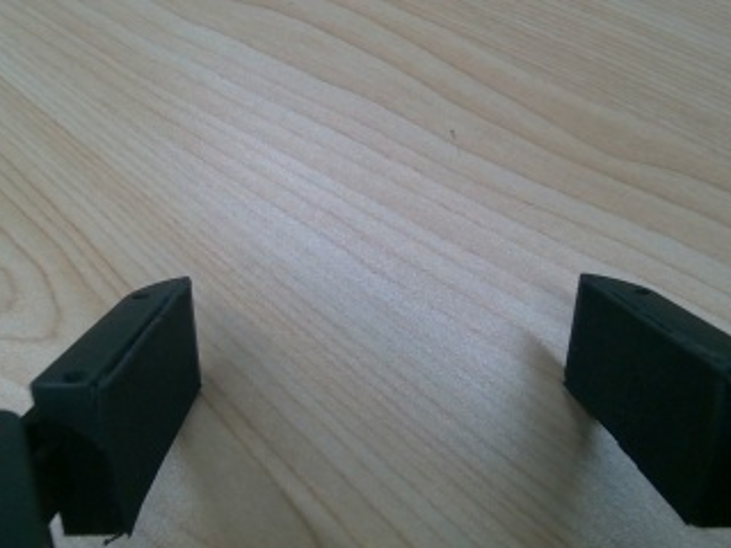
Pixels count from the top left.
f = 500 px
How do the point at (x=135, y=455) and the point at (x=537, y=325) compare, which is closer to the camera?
the point at (x=135, y=455)
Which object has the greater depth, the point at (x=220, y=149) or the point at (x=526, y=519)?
the point at (x=220, y=149)
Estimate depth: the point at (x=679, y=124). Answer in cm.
14.2 cm
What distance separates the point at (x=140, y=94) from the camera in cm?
13.9 cm
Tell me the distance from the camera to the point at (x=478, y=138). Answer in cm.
13.7 cm
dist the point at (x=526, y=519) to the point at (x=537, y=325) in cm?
3.9 cm
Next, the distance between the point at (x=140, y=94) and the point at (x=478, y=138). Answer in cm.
9.7 cm
